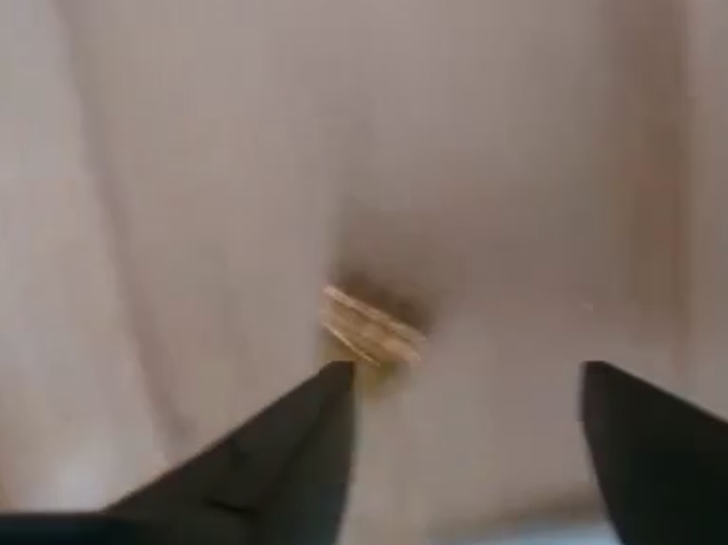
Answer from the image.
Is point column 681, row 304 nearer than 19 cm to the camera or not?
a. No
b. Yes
b. Yes
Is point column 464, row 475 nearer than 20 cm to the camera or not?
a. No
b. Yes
b. Yes
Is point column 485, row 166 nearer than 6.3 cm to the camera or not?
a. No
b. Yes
a. No
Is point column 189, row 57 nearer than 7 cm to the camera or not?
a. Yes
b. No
b. No
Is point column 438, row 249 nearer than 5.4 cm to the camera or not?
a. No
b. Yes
a. No
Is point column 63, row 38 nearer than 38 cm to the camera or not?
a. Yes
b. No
a. Yes
